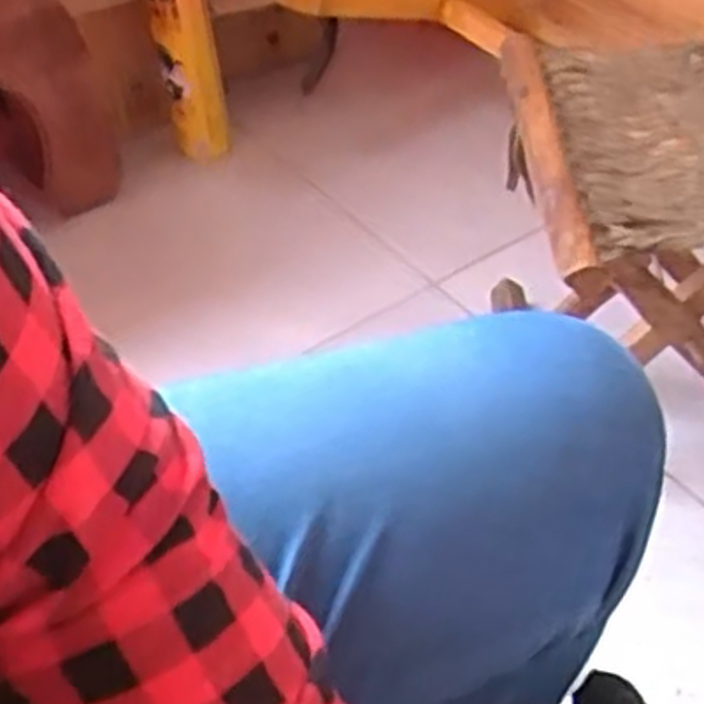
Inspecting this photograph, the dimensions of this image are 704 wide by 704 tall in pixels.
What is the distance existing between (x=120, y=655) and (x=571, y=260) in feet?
1.707

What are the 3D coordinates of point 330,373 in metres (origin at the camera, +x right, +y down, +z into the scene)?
(-0.008, 0.009, 0.453)

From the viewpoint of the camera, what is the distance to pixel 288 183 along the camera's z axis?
1.394m

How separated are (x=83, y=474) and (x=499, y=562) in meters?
0.191

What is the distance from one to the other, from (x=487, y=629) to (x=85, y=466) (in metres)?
0.203

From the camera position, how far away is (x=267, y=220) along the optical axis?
4.433 feet

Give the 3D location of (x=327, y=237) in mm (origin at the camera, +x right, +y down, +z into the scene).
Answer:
(-25, -130, 1304)

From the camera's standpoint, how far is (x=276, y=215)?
1.350 metres

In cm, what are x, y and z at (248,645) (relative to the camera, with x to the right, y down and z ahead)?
(-2.8, 8.1, 30.1)

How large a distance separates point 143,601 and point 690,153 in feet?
2.178

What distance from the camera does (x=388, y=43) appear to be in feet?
4.971

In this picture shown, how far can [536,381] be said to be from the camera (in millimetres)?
439

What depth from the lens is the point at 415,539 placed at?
16.23 inches

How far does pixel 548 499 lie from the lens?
414mm

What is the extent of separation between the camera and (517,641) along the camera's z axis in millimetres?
424

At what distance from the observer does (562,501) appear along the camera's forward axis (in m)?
0.414
